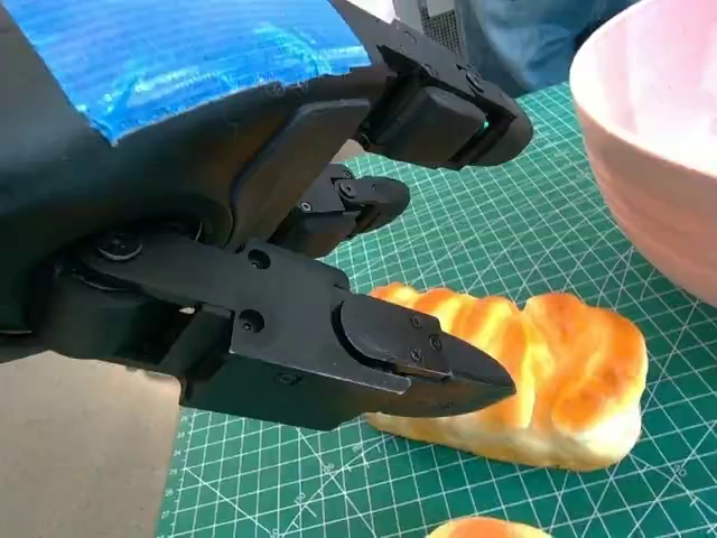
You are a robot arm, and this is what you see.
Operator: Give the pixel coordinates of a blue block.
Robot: I'd need a view that shows the blue block, and this one doesn't.
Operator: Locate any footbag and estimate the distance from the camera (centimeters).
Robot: I can't see the footbag here.
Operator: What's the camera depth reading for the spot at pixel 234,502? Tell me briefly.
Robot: Roughly 19.1 cm.
